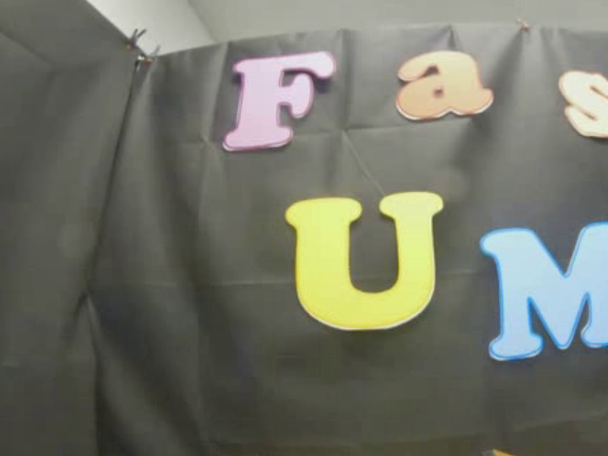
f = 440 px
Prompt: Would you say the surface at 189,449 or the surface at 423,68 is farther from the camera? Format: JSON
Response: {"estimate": "surface at 423,68"}

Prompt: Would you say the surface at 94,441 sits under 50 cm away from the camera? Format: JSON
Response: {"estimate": false}

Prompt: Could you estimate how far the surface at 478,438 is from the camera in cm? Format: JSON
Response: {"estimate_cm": 79.6}

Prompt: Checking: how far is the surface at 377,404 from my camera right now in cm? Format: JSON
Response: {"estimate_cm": 86.1}

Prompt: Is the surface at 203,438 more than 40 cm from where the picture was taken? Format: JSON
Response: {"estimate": true}

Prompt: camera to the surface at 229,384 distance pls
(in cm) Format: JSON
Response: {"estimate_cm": 92.6}

